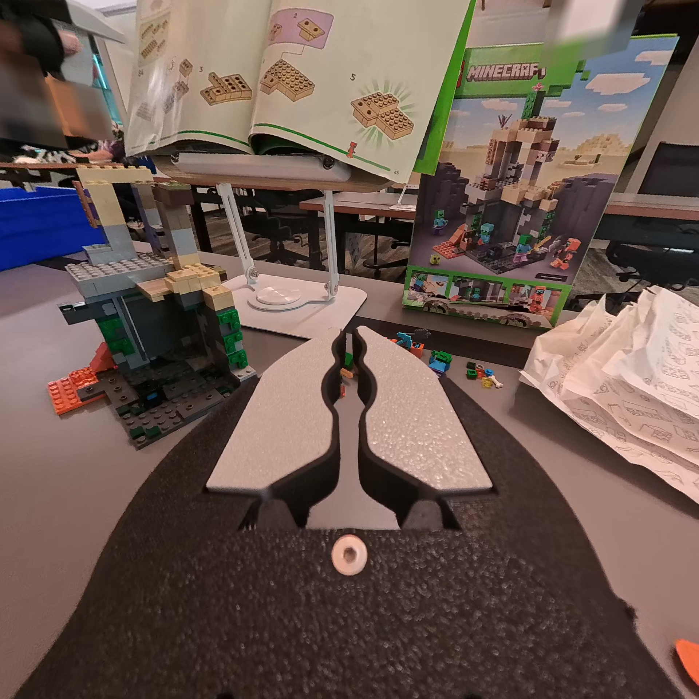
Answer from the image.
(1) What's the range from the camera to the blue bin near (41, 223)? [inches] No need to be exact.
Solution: 21 in, roughly.
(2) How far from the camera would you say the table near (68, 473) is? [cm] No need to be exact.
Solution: 19 cm, roughly.
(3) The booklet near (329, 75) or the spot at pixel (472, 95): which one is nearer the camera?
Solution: Going with the booklet near (329, 75).
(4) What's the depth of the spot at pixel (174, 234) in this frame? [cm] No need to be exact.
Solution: It's about 23 cm away.
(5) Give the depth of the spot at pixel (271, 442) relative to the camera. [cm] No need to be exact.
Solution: Looks like 7 cm.
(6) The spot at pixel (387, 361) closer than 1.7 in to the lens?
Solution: No
